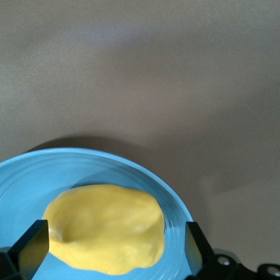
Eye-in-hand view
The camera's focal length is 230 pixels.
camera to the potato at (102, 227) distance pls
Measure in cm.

15.0 centimeters

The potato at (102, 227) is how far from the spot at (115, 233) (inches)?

0.3 inches

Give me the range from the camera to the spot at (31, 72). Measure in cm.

16.7 centimeters

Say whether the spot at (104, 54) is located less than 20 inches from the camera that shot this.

yes

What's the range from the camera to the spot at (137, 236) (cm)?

15.2 centimeters

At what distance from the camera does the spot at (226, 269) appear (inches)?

3.9 inches

